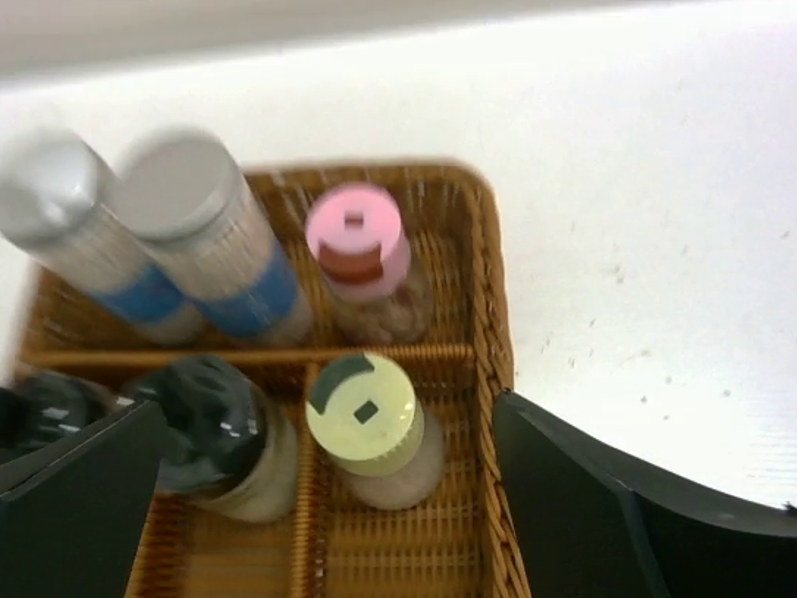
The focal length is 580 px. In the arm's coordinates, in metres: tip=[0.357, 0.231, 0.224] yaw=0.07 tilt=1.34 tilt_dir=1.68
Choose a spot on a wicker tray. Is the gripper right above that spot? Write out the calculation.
Wicker tray: at (345, 591)
Where the gripper would land: (402, 524)
Error right in the picture ≈ -0.033 m
Error up in the picture ≈ -0.034 m
Picture right, in the arm's axes = (cos(yaw), sin(yaw)) = (cos(0.07), sin(0.07)) = (0.998, 0.070)
Picture up, in the arm's axes = (-sin(yaw), cos(yaw)) = (-0.070, 0.998)
Move = error right × picture right + error up × picture up = -0.033 × (0.998, 0.070) + (-0.034) × (-0.070, 0.998) = (-0.031, -0.036) m
New position = tip + move = (0.357, 0.231) + (-0.031, -0.036) = (0.326, 0.195) m
Length of the move = √((-0.031)² + (-0.036)²) = 0.048 m
Lined up (within 0.02 m)? 0.048 ≥ 0.02, so no
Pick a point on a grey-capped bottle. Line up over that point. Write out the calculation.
Grey-capped bottle: at (47, 190)
Where the gripper would land: (402, 524)
Error right in the picture ≈ -0.142 m
Error up in the picture ≈ 0.131 m
Picture right, in the arm's axes = (cos(yaw), sin(yaw)) = (cos(0.07), sin(0.07)) = (0.998, 0.070)
Picture up, in the arm's axes = (-sin(yaw), cos(yaw)) = (-0.070, 0.998)
Move = error right × picture right + error up × picture up = -0.142 × (0.998, 0.070) + 0.131 × (-0.070, 0.998) = (-0.151, 0.121) m
New position = tip + move = (0.357, 0.231) + (-0.151, 0.121) = (0.206, 0.352) m
Length of the move = √((-0.151)² + 0.121²) = 0.193 m
Already lined up (within 0.02 m)? 0.193 ≥ 0.02, so no
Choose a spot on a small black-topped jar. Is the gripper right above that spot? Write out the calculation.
Small black-topped jar: at (15, 419)
Where the gripper would land: (402, 524)
Error right in the picture ≈ -0.151 m
Error up in the picture ≈ 0.030 m
Picture right, in the arm's axes = (cos(yaw), sin(yaw)) = (cos(0.07), sin(0.07)) = (0.998, 0.070)
Picture up, in the arm's axes = (-sin(yaw), cos(yaw)) = (-0.070, 0.998)
Move = error right × picture right + error up × picture up = -0.151 × (0.998, 0.070) + 0.030 × (-0.070, 0.998) = (-0.153, 0.019) m
New position = tip + move = (0.357, 0.231) + (-0.153, 0.019) = (0.204, 0.250) m
Length of the move = √((-0.153)² + 0.019²) = 0.154 m
Lined up (within 0.02 m)? 0.154 ≥ 0.02, so no
